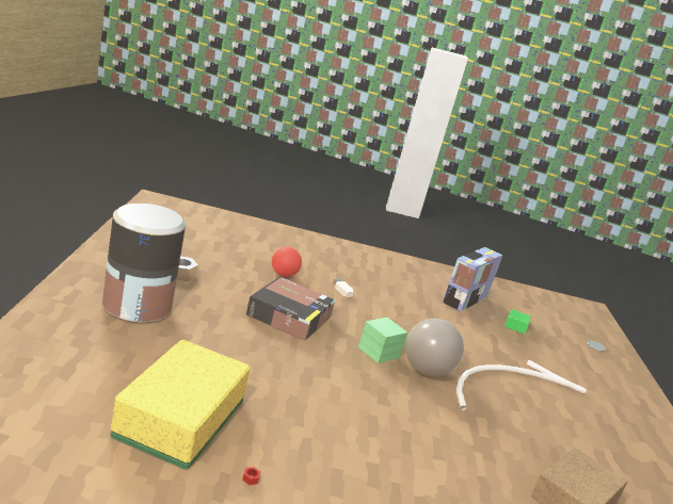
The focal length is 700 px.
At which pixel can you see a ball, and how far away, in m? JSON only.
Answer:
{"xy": [434, 347], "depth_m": 0.746}

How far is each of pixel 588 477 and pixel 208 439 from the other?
338 millimetres

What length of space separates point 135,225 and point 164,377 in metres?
0.175

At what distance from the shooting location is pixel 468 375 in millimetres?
796

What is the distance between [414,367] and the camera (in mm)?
771

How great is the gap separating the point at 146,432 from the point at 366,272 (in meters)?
0.502

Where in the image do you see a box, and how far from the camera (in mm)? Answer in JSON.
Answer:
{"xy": [290, 308], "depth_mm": 792}

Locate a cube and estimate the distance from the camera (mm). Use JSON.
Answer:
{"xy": [382, 340], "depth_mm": 771}

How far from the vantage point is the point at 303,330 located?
2.565ft

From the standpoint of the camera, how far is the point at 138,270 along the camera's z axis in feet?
2.312

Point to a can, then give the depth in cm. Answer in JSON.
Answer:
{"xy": [143, 262], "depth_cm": 70.2}

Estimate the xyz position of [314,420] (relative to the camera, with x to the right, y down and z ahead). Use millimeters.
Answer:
(-21, 158, 656)

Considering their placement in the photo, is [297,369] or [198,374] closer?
[198,374]

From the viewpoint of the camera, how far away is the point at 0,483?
498 millimetres

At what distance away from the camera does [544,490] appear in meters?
0.622

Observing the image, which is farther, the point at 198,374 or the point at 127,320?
the point at 127,320

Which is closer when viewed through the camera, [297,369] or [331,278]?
[297,369]

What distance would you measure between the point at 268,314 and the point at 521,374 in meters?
0.307

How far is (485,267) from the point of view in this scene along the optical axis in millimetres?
962

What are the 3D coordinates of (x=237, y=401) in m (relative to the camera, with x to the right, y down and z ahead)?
(-0.090, 0.135, 0.633)

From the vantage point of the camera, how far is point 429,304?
0.955 meters
